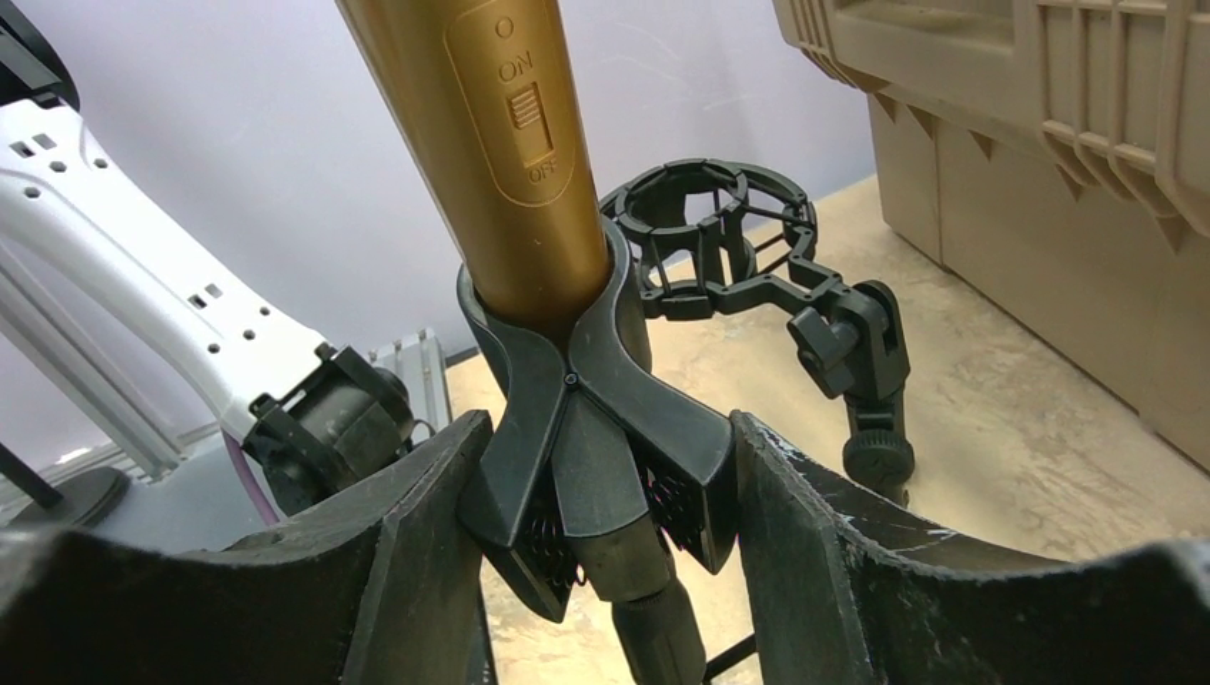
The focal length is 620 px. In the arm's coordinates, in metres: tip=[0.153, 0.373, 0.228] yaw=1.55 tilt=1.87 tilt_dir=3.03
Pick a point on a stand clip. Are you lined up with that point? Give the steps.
Stand clip: pixel (564, 374)
Spot straight below the gripper: (608, 460)
Offset right in the picture ≈ -0.002 m
Offset up in the picture ≈ -0.003 m
Picture right, in the arm's axes = (cos(yaw), sin(yaw)) = (cos(1.55), sin(1.55)) = (0.021, 1.000)
Picture up, in the arm's axes = (-sin(yaw), cos(yaw)) = (-1.000, 0.021)
Move = offset right × picture right + offset up × picture up = -0.002 × (0.021, 1.000) + (-0.003) × (-1.000, 0.021) = (0.003, -0.002) m
New position = tip + move = (0.153, 0.373) + (0.003, -0.002) = (0.156, 0.371) m
Length of the move = √(0.003² + (-0.002)²) = 0.004 m
Lined up (within 0.02 m)? 0.004 < 0.02, so yes
